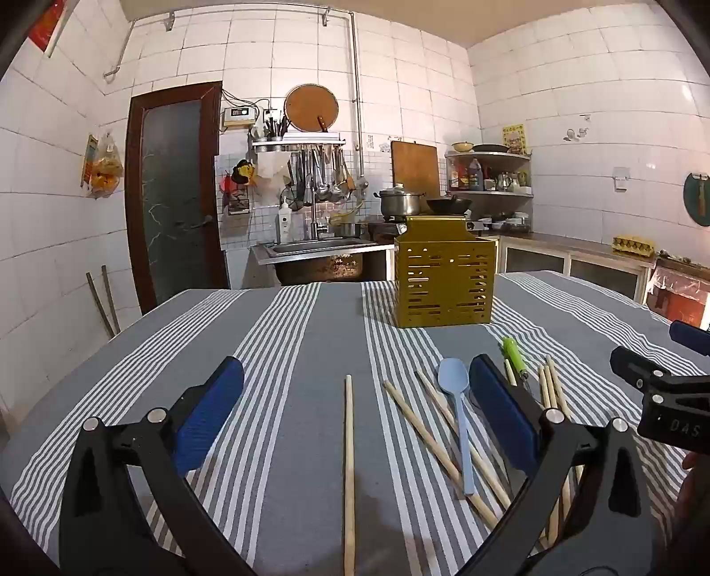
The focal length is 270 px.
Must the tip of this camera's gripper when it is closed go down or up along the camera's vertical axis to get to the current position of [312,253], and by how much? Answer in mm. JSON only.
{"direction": "up", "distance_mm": 160}

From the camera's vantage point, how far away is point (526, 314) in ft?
1.30

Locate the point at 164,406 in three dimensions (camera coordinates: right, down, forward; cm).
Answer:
(-19.6, 12.9, 21.2)

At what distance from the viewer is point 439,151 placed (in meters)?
2.00

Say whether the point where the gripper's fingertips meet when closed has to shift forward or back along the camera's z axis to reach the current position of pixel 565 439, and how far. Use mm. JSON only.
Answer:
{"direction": "back", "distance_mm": 81}

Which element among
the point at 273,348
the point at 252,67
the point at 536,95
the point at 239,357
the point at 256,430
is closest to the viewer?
the point at 256,430

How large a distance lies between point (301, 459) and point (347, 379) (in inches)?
4.39

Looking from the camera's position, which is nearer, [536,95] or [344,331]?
[344,331]

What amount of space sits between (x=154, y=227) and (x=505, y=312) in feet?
5.86

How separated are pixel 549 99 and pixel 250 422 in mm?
2566

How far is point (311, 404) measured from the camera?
9.51 inches

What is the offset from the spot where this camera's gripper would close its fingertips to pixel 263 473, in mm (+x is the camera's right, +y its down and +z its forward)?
(-67, 106, 27)

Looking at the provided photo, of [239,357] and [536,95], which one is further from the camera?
[536,95]

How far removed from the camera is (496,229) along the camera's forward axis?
6.321 ft

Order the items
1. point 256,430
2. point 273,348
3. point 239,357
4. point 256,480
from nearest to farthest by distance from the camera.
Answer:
point 256,480 → point 256,430 → point 239,357 → point 273,348

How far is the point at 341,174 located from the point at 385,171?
1.229 feet

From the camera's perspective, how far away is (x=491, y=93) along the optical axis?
74.03 inches

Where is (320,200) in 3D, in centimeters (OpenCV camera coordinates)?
(-20.9, -49.8, 161.0)

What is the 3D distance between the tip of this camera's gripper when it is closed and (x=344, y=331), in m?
0.27

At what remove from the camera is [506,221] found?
1853 mm

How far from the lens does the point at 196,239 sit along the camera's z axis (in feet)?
4.79

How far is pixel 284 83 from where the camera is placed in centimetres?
141.6

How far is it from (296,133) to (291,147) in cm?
11.2

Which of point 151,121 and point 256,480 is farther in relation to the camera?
point 151,121

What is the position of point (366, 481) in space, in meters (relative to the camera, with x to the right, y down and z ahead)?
(0.008, 0.139, 0.154)

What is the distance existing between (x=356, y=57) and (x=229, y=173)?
4.160 ft

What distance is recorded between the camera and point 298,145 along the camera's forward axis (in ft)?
4.95
